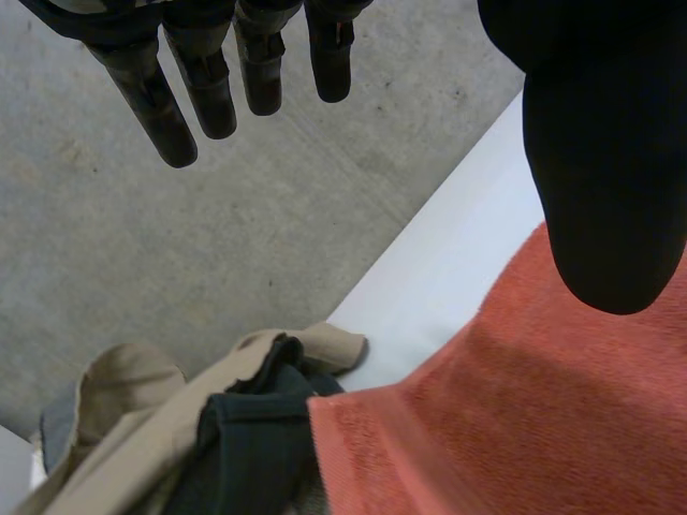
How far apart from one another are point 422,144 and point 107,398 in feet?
1.804

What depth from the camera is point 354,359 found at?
0.411 metres

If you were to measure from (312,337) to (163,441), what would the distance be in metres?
0.171

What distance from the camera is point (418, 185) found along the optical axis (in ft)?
2.190

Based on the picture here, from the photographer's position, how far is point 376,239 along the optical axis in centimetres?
65.6

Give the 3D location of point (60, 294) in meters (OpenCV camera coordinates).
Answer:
(-0.375, 0.044, 0.552)

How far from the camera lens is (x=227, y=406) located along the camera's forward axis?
23.3cm

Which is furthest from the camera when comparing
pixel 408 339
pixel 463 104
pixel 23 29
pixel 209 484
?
pixel 463 104

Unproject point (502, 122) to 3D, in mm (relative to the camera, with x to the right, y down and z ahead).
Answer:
(244, -214, 647)

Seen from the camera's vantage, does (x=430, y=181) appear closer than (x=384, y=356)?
No

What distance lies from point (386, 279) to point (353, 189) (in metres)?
0.167

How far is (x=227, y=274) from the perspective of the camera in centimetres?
60.4

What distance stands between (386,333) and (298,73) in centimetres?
40.7

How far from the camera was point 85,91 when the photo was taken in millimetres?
544

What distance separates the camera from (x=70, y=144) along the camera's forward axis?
543mm

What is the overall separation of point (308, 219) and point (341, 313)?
14.8cm

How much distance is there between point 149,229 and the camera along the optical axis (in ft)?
1.884

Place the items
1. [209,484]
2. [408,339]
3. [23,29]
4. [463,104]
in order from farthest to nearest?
[463,104]
[23,29]
[408,339]
[209,484]

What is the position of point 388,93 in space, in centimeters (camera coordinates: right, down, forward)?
(6.7, -25.7, 64.6)

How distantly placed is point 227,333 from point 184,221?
17.0cm

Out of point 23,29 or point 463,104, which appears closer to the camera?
point 23,29

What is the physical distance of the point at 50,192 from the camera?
54.2 centimetres

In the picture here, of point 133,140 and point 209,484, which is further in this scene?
point 133,140
